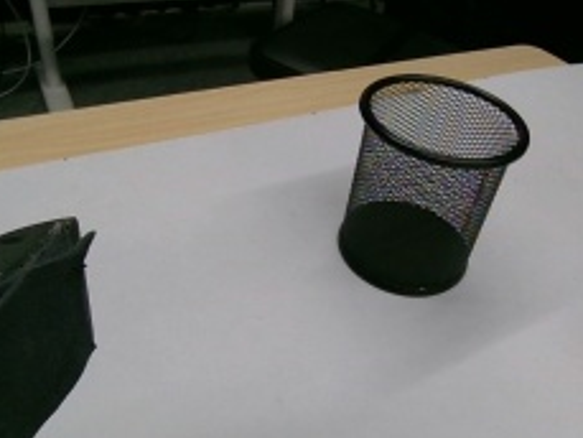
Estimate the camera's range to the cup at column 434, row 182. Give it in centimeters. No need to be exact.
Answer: 27 cm
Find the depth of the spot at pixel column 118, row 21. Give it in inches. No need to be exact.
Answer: 83 in
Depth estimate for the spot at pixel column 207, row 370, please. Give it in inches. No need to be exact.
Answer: 11 in
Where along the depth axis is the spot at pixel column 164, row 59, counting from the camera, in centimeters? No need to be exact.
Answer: 192 cm
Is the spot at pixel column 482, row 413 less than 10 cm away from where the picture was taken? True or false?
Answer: false
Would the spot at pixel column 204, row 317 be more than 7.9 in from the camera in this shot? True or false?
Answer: true
